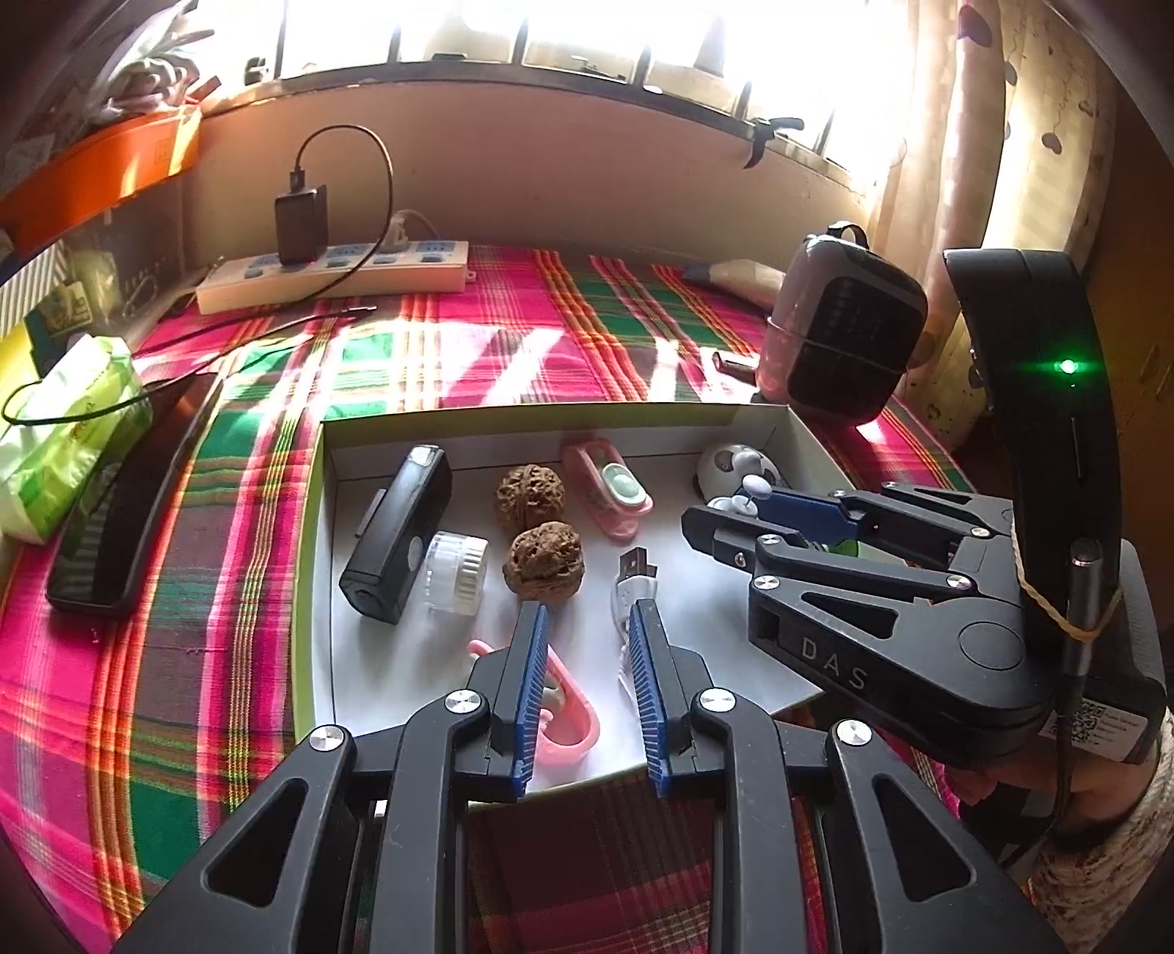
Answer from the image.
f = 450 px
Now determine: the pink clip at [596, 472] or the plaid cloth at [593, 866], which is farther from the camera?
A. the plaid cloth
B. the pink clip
B. the pink clip

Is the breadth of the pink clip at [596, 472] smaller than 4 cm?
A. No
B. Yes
B. Yes

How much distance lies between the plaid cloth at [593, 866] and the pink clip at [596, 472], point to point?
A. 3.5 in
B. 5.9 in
B. 5.9 in

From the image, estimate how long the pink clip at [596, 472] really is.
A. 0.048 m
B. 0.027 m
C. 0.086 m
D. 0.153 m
A. 0.048 m

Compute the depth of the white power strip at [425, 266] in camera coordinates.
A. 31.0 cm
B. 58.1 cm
A. 31.0 cm

